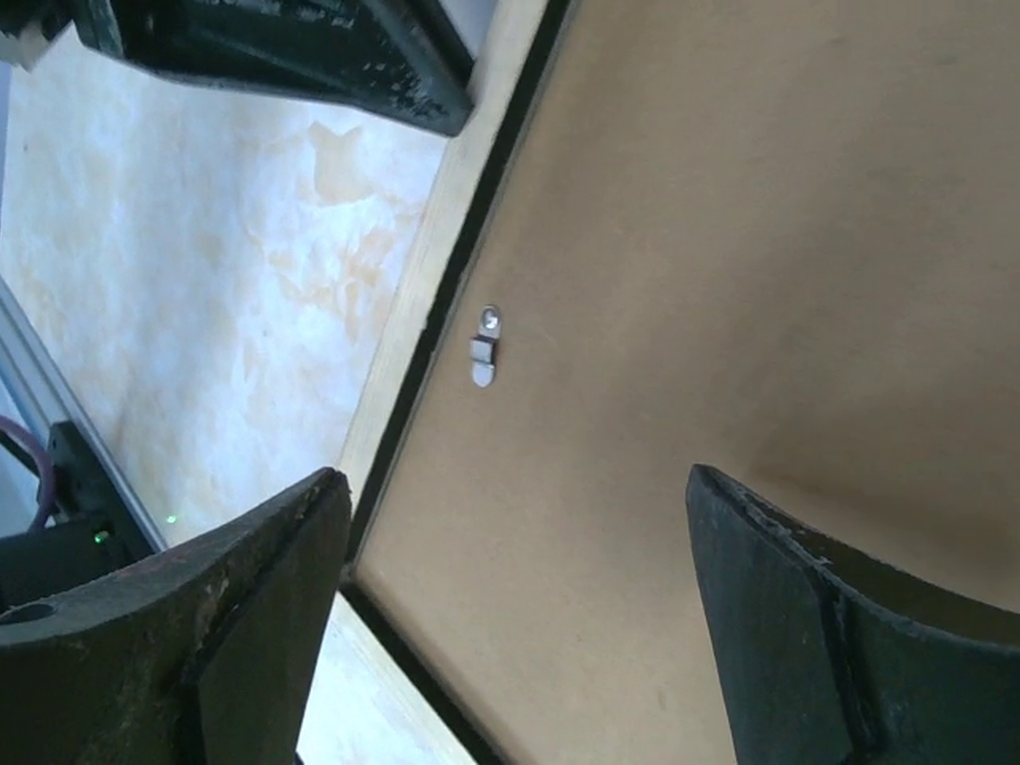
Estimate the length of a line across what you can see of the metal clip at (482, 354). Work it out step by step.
Actual size ~ 2.3 cm
Opposite edges: (479, 386), (488, 307)
Size in the image = sqrt((488 - 479)**2 + (386 - 307)**2) = 80 px
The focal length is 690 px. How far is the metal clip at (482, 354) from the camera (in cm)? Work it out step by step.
Depth = focal length * actual size / size in the image = 690 * 2.3 / 80 = 19.8 cm
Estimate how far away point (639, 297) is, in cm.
16.8
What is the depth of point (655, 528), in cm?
17.3
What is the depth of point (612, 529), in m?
0.18
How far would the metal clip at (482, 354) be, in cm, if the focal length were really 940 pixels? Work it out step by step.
Depth = focal length * actual size / size in the image = 940 * 2.3 / 80 = 27.0 cm
